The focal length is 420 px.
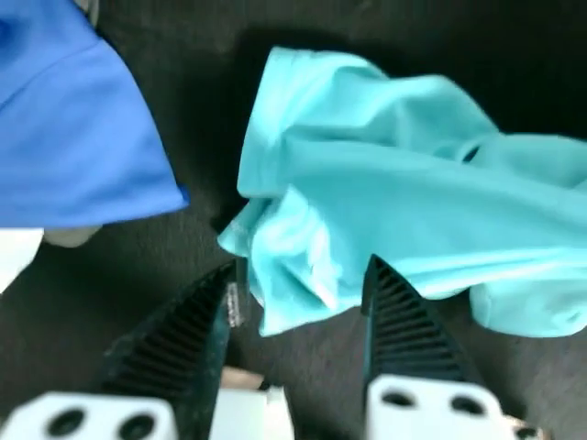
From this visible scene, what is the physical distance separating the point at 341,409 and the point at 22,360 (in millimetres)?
216

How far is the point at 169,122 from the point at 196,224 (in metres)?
0.059

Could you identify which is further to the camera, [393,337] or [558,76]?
[558,76]

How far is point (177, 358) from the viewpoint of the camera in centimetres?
9.1

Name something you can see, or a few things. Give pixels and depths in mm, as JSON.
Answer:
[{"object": "blue shirt", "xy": [73, 128], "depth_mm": 223}]

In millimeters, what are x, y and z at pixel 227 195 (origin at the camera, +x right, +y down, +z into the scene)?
(-32, -11, 238)

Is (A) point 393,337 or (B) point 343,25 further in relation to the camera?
(B) point 343,25

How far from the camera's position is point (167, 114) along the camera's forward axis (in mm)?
226

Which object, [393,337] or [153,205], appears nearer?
[393,337]

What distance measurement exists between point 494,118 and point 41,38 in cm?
23.3

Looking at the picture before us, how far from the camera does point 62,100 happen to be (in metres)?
0.219

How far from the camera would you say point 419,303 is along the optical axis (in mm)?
104

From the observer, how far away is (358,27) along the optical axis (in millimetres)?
207

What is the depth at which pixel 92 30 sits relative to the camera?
0.211 metres

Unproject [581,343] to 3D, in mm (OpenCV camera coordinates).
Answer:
(181, 78, 253)

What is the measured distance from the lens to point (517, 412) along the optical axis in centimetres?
27.0

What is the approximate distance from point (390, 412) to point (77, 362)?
0.873 feet

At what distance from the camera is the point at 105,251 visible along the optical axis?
25.4 cm
